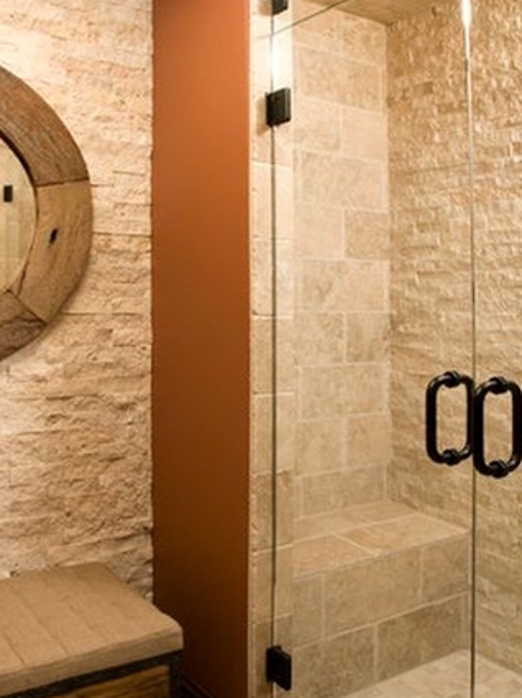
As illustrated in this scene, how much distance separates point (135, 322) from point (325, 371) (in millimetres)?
726

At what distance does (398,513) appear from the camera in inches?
107

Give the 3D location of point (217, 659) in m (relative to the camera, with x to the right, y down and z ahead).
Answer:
(-0.12, 0.86, 2.04)

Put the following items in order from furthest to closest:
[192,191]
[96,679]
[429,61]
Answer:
1. [429,61]
2. [192,191]
3. [96,679]

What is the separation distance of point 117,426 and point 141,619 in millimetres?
685

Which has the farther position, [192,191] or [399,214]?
[399,214]

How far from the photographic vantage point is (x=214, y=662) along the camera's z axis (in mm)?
2057

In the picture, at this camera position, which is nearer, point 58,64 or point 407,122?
point 58,64

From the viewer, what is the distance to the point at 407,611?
2414 mm

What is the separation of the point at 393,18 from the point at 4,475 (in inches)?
77.0

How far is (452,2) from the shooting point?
2.32 m

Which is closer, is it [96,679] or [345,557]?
[96,679]

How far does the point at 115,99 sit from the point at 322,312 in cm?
100

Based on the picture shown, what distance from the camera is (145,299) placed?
236cm

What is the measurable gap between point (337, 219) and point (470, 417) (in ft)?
3.99

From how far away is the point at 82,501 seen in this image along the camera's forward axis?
2243 mm

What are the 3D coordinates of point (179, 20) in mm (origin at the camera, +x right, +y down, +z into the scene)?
(-242, -967, 2213)

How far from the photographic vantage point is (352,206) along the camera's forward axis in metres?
2.74

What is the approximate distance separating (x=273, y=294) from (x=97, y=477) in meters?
0.82

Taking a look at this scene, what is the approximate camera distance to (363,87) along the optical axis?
273 cm

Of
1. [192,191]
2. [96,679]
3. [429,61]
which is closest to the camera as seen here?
[96,679]

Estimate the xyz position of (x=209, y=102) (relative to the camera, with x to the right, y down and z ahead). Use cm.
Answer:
(-15, -68, 208)

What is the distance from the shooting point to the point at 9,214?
6.92 ft
